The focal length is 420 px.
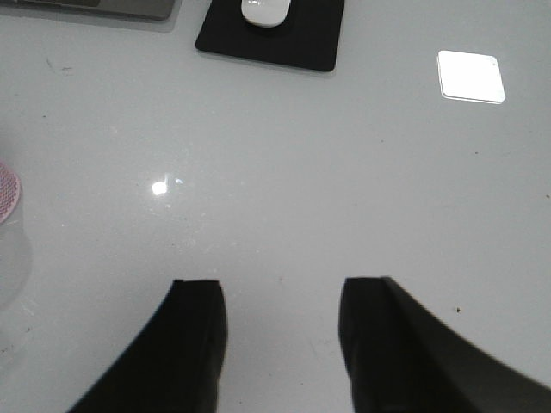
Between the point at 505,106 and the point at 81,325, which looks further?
the point at 505,106

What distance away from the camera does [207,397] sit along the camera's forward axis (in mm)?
86

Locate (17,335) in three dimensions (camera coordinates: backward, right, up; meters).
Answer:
(-0.328, -0.196, -0.107)

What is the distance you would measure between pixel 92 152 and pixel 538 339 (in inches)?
16.93

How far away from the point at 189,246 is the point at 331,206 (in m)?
0.137

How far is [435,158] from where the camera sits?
1.438 ft

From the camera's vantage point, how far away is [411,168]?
1.411 ft

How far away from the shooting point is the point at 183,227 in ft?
1.252

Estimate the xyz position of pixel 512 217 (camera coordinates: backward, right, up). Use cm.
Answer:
(-40.8, 22.9, -2.0)

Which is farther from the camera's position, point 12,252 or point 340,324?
point 12,252

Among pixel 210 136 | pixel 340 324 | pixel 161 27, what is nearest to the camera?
pixel 340 324

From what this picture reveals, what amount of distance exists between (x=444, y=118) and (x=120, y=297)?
37.5cm

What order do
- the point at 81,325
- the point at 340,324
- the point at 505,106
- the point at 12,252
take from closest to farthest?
the point at 340,324 → the point at 81,325 → the point at 12,252 → the point at 505,106

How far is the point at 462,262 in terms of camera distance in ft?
1.248

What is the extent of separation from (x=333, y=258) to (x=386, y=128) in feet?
0.542

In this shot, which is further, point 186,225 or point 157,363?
point 186,225

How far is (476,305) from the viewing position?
0.361m

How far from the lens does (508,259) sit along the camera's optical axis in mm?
385

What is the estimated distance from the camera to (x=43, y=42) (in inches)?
19.20

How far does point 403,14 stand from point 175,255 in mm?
426

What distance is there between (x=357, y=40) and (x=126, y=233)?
13.99 inches

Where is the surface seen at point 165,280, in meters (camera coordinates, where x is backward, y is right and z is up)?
(-0.357, -0.090, -0.070)

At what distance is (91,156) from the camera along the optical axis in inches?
16.30
